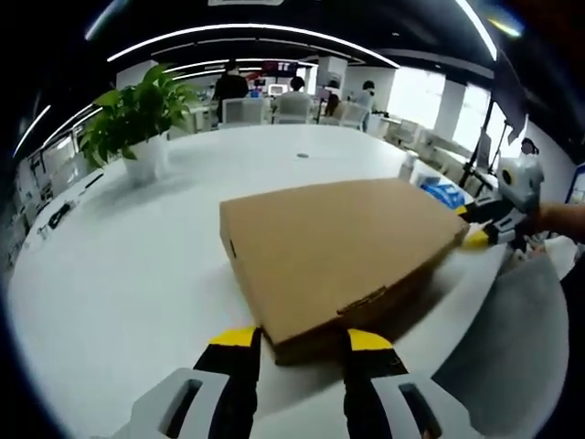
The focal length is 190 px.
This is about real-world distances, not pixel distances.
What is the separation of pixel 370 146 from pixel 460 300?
0.796 m

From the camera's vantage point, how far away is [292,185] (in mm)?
419

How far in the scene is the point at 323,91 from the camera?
2.773 m

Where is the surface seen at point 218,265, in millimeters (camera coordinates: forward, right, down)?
(241, -114, 35)

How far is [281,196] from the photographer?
0.186m

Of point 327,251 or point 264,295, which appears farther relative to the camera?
point 327,251

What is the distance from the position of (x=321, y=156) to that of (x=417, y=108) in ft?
16.066

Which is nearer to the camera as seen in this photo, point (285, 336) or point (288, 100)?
point (285, 336)

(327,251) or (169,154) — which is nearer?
(327,251)

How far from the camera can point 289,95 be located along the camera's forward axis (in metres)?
2.015

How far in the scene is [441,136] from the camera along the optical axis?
122.09 inches

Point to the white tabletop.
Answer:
(128, 266)

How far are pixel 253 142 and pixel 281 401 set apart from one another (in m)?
0.771

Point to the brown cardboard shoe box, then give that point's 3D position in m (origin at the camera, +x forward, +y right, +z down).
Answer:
(335, 251), at (0.135, 0.023, 0.008)

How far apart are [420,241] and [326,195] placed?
0.105 meters

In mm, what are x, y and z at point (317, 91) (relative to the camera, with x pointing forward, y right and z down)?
(2788, 274, -2742)

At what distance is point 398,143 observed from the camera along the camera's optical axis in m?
3.688

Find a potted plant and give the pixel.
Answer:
(137, 123)

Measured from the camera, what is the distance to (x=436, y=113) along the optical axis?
9.754ft

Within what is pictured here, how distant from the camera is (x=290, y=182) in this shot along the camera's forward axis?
429mm
